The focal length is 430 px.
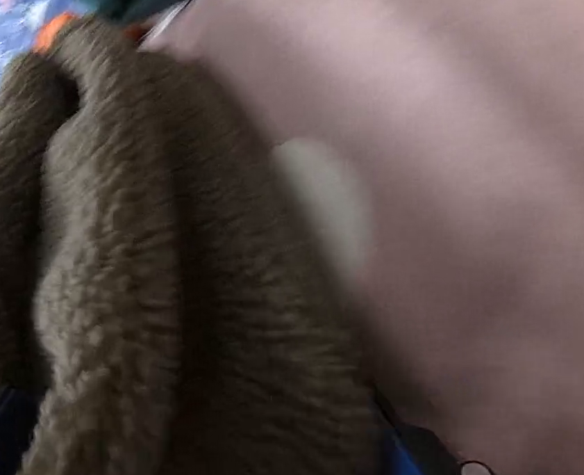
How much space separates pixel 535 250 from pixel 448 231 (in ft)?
0.087

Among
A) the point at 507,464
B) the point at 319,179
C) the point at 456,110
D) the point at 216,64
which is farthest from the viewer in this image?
the point at 216,64

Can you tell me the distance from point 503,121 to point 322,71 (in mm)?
77

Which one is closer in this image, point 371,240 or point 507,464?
point 507,464

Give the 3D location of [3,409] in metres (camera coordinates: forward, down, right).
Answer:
(0.076, 0.040, -0.066)

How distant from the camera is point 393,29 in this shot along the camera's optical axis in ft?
0.456

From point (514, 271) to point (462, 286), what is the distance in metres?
0.016

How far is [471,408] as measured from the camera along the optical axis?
10.0 cm

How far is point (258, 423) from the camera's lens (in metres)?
0.096

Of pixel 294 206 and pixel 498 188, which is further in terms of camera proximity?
pixel 294 206

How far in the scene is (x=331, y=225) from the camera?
0.145m

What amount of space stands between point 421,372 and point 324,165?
0.256 ft

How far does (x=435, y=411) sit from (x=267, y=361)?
50 mm

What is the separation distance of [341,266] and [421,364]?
4.2 cm

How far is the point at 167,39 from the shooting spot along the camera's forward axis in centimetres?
30.1

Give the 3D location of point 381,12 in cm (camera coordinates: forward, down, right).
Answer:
(14.4, -8.4, 3.8)

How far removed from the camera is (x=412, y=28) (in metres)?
0.133

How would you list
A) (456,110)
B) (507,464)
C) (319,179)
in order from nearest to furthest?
(507,464)
(456,110)
(319,179)

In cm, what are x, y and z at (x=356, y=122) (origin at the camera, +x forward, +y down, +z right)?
(14.4, -3.9, 2.4)

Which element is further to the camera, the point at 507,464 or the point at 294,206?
the point at 294,206

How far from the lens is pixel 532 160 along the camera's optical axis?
0.332ft

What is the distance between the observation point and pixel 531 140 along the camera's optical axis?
0.335 ft

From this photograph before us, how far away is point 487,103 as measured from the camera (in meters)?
0.112
